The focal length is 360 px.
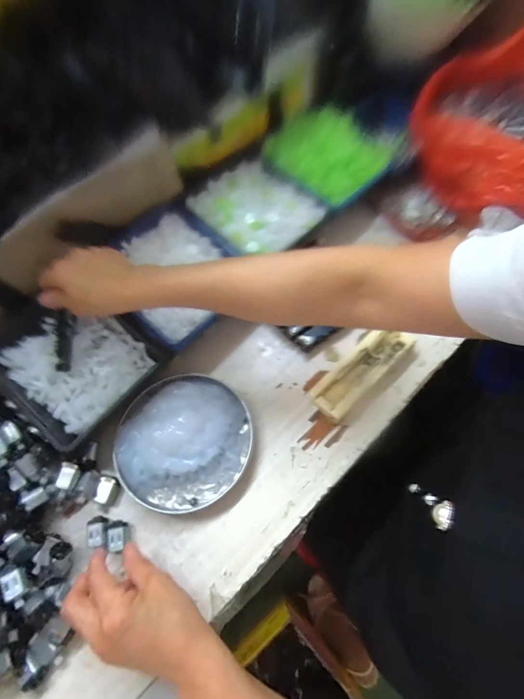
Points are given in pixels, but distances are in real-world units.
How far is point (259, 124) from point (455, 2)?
0.357 m

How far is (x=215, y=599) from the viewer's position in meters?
0.331

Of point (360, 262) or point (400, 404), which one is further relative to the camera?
point (400, 404)

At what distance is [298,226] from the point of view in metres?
0.492

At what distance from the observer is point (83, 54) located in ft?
1.267

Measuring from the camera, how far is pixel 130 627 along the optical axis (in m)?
0.259

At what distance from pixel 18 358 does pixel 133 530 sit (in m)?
0.222

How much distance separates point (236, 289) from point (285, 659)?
710 millimetres

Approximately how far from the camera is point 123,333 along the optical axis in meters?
0.433

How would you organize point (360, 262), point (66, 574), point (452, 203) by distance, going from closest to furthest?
point (360, 262), point (66, 574), point (452, 203)

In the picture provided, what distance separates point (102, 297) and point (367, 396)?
296mm

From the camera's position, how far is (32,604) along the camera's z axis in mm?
306

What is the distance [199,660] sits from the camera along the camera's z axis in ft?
0.853

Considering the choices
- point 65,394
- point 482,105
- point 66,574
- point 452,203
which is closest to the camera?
point 66,574

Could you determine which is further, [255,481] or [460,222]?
[460,222]

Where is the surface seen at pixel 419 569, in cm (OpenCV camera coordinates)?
(17.6, 24.5, 40.3)

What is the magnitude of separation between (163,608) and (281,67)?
25.40 inches

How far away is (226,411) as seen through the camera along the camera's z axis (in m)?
0.407

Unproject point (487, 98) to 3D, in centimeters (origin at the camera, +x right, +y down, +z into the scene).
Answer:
(35.8, -39.8, 57.3)

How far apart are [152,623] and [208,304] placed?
251 millimetres

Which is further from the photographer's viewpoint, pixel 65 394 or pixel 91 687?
pixel 65 394

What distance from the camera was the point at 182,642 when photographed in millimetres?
262

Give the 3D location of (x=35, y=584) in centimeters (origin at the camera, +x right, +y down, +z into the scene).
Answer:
(-20.4, 21.2, 32.6)
